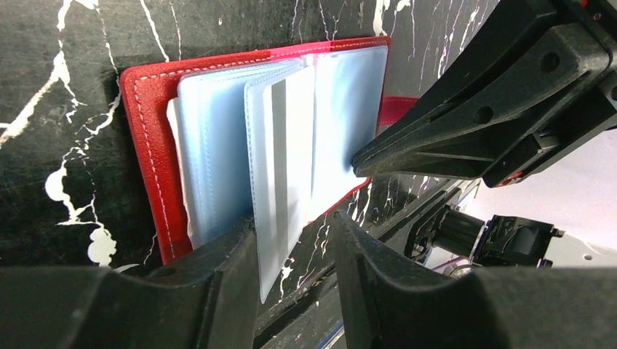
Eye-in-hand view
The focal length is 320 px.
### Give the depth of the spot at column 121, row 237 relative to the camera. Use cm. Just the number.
10.9

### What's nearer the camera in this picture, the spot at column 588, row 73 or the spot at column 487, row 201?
spot at column 588, row 73

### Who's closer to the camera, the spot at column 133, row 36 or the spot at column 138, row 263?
spot at column 133, row 36

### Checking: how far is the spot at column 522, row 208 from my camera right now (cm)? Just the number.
65.5

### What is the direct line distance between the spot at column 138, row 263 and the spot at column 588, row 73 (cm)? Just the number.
18.5

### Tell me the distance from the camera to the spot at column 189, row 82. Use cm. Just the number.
10.0

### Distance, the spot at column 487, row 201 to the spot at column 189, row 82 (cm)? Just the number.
75.4

